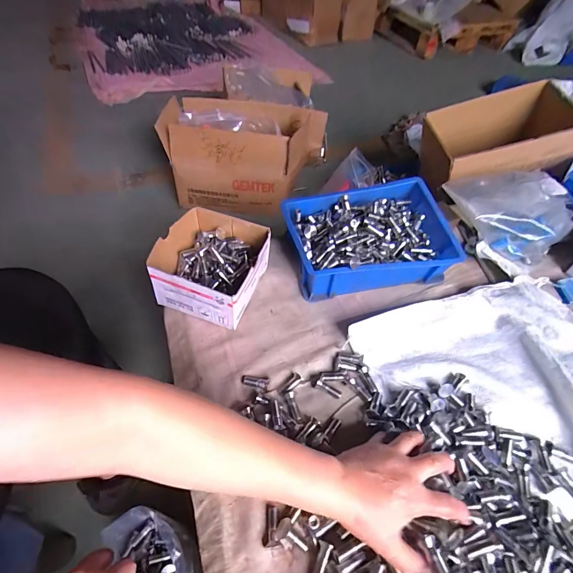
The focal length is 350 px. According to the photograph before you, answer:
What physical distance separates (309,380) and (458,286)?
0.322 m

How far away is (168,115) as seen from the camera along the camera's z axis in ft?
3.573

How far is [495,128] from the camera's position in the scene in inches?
39.58

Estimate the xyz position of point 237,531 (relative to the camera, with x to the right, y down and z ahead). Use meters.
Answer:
(-0.050, 0.249, 0.356)

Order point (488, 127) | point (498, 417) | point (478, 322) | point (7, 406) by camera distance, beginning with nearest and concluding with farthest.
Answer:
point (7, 406)
point (498, 417)
point (478, 322)
point (488, 127)

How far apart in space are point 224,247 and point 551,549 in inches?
20.56

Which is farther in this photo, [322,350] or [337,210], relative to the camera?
[337,210]

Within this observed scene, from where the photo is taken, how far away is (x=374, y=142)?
1616 millimetres

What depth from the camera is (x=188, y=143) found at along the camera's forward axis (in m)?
1.013

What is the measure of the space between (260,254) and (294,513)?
32.0 cm

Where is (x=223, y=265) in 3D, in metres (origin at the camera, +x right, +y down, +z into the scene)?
(-0.096, -0.032, 0.536)

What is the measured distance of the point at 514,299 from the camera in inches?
21.84

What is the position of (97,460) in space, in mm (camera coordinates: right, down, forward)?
(-124, 114, 230)

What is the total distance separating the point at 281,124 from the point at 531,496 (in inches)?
45.71

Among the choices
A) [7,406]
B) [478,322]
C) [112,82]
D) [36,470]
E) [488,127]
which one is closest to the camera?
[7,406]

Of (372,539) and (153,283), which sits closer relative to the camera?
(372,539)

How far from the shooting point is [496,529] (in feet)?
1.178

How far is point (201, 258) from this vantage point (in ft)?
1.775

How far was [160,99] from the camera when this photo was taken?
5.664 feet

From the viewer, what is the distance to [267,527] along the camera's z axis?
35.9cm

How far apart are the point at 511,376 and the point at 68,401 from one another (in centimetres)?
53.0

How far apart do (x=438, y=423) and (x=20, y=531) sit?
0.545 m
